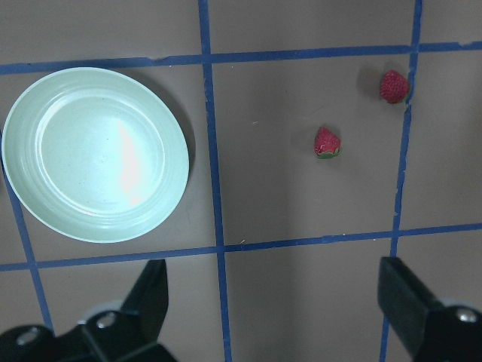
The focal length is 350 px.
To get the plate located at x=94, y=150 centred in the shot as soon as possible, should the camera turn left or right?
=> left
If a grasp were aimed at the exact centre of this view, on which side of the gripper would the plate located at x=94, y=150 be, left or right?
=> left
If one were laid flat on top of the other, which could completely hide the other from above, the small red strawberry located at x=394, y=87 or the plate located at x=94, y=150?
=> the plate
